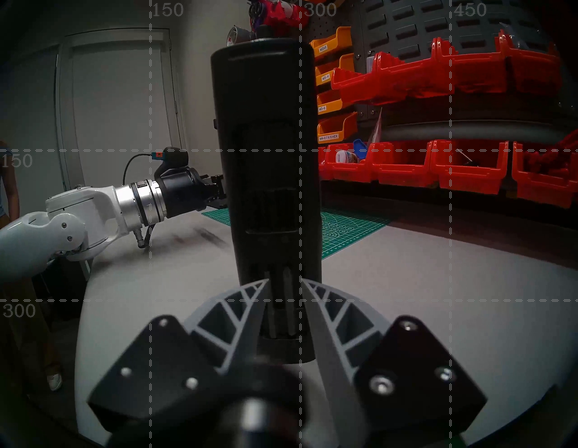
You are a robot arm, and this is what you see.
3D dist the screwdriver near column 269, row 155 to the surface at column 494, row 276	291 mm
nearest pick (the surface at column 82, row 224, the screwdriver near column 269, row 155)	the screwdriver near column 269, row 155
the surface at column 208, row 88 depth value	1470 mm
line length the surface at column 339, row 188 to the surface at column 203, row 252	542 mm
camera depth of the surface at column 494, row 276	215 mm
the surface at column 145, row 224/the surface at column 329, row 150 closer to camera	the surface at column 145, row 224
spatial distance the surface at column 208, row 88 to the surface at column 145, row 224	1523 mm
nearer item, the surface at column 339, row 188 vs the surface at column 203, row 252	the surface at column 203, row 252
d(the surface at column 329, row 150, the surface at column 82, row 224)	446 mm
